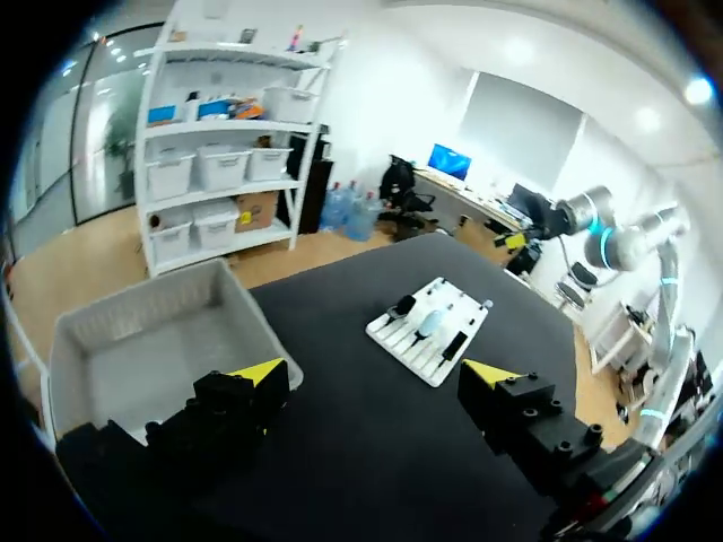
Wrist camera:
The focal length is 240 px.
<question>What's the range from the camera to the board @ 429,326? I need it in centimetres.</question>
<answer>38.2 cm</answer>
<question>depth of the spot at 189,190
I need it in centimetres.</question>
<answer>103.3 cm</answer>
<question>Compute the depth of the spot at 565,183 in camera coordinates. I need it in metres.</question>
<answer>1.919 m</answer>
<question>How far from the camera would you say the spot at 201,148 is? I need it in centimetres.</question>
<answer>104.3 cm</answer>
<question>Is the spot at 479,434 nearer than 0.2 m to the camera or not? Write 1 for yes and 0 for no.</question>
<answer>0</answer>
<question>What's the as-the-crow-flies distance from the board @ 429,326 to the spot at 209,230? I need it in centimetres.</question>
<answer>147.2 cm</answer>
